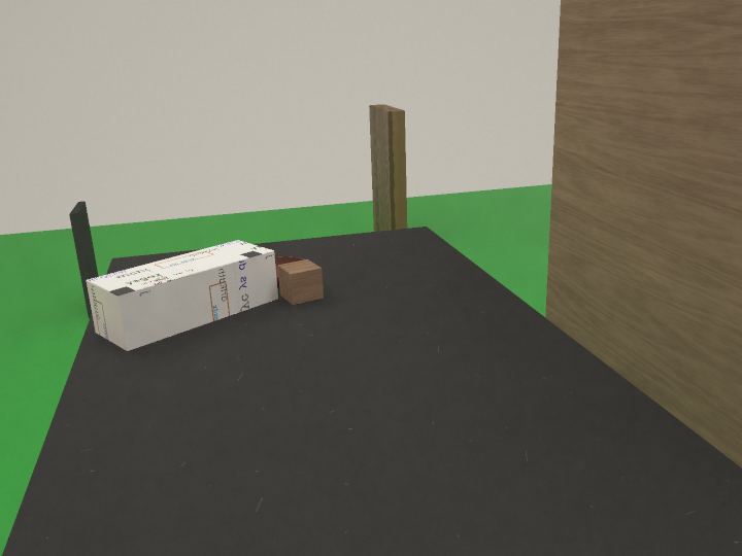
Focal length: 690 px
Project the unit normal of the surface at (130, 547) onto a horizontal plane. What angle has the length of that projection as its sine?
0°
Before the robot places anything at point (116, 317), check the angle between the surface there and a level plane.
89°
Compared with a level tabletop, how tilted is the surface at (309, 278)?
90°
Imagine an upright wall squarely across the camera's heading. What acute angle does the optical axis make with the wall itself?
71°
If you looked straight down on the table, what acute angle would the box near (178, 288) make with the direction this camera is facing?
46°
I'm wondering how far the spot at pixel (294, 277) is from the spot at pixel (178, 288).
14 cm
